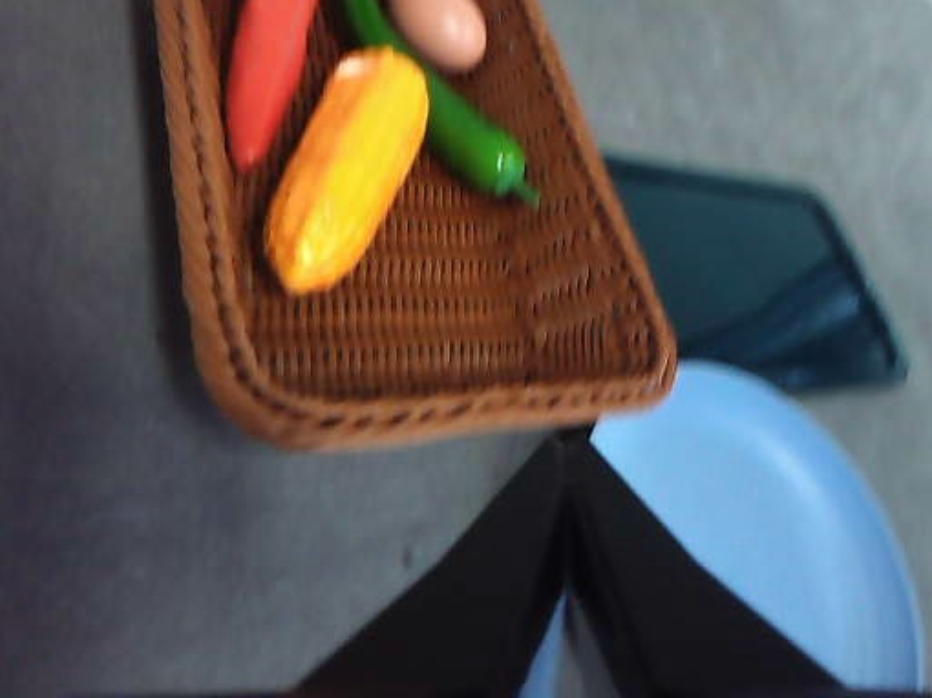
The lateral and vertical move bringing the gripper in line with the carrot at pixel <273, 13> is thirteen centimetres left and four centimetres up.
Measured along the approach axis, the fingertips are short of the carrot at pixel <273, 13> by twenty-eight centimetres.
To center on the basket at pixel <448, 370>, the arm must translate left.
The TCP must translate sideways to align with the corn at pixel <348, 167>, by nine centimetres left.
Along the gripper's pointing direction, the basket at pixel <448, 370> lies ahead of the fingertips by twenty-two centimetres.
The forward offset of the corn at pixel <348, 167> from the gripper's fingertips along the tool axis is twenty-two centimetres.
